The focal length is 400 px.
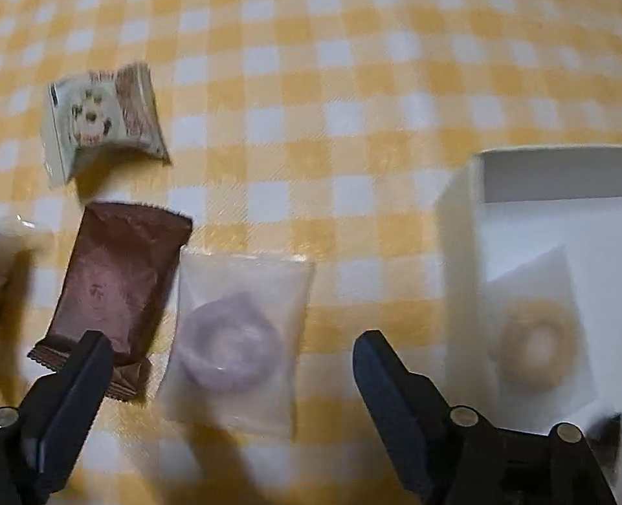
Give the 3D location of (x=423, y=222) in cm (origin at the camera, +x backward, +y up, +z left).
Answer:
(-17.8, 1.3, -5.2)

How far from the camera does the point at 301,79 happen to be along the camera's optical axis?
0.631ft

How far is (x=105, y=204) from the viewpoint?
0.173 meters

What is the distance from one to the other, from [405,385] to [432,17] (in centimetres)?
20.4

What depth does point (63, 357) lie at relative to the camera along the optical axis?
6.18 inches

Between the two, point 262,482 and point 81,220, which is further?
point 81,220

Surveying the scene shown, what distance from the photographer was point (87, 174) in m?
0.182

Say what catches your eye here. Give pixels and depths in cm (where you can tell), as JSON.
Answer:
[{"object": "white printed packet", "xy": [103, 121], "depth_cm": 16.4}, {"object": "purple ring snack", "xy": [231, 331]}, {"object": "brown packet", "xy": [115, 289], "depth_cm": 16.3}, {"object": "white tray", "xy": [459, 233], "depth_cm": 16.4}, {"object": "pale ring snack", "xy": [532, 339]}]

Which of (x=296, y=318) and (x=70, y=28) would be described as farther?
(x=70, y=28)

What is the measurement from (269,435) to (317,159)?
0.416 feet

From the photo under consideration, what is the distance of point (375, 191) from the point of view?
0.593 ft

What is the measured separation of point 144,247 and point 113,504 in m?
0.130

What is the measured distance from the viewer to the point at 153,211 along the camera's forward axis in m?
0.172

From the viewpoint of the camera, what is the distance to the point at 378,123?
18.7 cm

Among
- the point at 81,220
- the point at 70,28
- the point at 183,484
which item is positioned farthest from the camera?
the point at 70,28

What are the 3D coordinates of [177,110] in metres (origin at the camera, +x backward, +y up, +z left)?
(-0.191, 0.075, 0.068)

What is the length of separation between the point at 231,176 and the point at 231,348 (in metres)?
0.080

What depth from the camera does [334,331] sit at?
16.9 centimetres
